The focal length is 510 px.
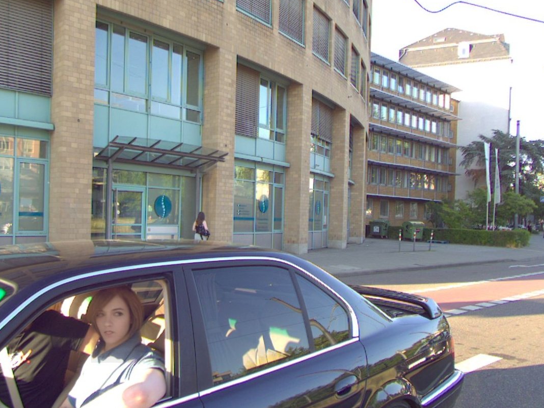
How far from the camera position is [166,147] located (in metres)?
14.1

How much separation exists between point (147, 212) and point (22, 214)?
12.8ft

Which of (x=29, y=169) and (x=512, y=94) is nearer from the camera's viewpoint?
(x=29, y=169)

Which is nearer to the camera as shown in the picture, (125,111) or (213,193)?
(125,111)

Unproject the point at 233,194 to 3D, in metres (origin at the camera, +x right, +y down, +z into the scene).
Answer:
(-1.34, -0.31, 17.37)

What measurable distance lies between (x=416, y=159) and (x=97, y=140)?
4693cm

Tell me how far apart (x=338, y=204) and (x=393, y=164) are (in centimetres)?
2809

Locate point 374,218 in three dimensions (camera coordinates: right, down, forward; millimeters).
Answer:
(7815, 1094, 40990)

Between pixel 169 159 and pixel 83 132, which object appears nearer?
pixel 83 132

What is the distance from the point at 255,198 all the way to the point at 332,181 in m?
7.82

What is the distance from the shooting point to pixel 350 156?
3073 centimetres

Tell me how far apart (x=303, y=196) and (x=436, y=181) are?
42.2 m

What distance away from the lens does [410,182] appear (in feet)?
182

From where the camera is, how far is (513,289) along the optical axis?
43.3ft

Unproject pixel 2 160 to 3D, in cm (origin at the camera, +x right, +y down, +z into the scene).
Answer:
(-671, -105, 1185)

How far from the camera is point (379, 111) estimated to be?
51.2 meters

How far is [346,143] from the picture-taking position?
26167 mm

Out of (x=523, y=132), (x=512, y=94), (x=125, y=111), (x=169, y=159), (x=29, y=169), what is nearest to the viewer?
(x=29, y=169)

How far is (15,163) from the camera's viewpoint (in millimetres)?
12076

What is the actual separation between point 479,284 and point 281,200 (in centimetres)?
919

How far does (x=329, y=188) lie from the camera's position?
2639 centimetres

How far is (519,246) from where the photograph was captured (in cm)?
3549

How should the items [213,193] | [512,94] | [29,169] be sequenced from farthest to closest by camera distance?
[512,94], [213,193], [29,169]
